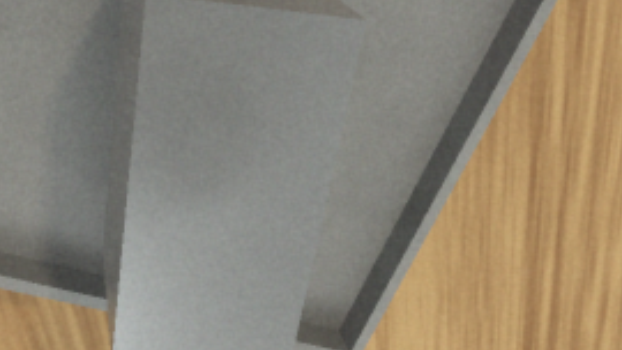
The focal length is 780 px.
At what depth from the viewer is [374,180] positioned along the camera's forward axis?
0.683ft

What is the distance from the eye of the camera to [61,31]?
17.0cm

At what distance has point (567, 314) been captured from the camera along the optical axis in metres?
0.253

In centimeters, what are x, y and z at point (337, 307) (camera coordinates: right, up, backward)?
(0.7, -3.8, -22.3)

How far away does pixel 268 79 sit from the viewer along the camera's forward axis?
0.138 metres

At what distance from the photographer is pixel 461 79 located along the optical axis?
203 mm

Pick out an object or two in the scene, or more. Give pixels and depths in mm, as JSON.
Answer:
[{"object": "tray", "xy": [26, 21], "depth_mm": 167}]

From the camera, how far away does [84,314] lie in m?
0.205

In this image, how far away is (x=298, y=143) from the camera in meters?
0.145

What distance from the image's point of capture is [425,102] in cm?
20.2
